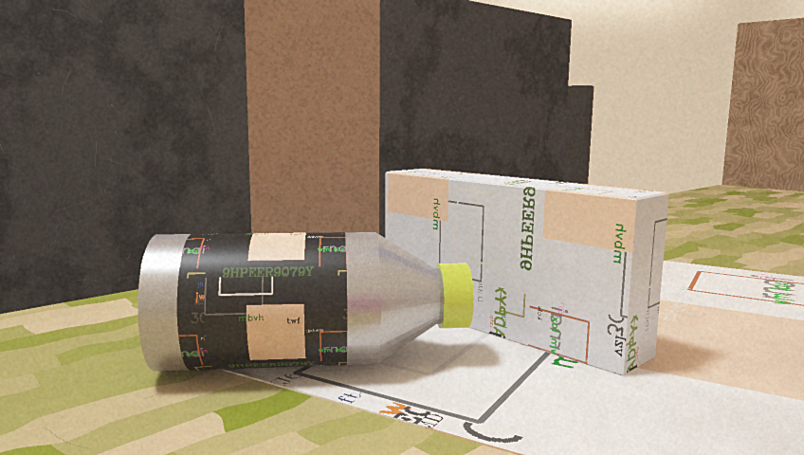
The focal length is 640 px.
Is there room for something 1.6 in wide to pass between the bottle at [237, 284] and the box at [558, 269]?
no
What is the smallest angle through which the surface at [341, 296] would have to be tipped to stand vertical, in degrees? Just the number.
19
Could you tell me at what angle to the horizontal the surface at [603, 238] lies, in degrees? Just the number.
90
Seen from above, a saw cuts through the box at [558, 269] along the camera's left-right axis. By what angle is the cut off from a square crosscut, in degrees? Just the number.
45
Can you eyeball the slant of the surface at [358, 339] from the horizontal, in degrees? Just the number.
70
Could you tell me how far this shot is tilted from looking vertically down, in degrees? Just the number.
80
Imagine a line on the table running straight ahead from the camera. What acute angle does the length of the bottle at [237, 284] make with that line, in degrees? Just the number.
84
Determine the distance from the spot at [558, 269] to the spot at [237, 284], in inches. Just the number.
5.7
